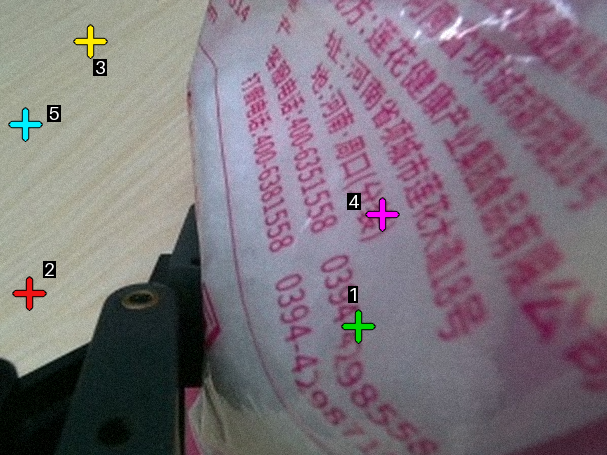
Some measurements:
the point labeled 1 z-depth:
6 centimeters
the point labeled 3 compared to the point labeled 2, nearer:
the point labeled 2
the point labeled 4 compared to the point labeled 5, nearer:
the point labeled 4
